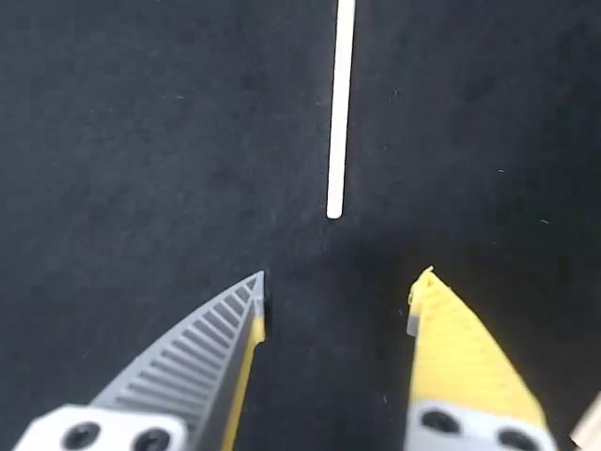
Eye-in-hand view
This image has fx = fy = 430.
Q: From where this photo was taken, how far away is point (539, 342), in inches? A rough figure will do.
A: The camera is 7 inches from point (539, 342).
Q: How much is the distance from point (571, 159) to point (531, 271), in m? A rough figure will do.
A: My estimate is 0.04 metres.
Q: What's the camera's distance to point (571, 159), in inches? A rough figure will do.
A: That's 6 inches.
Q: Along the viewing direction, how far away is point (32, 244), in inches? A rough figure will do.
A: It's roughly 7 inches from the lens.
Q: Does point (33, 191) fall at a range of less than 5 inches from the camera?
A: Nope
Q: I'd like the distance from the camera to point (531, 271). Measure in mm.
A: Depth: 162 millimetres.
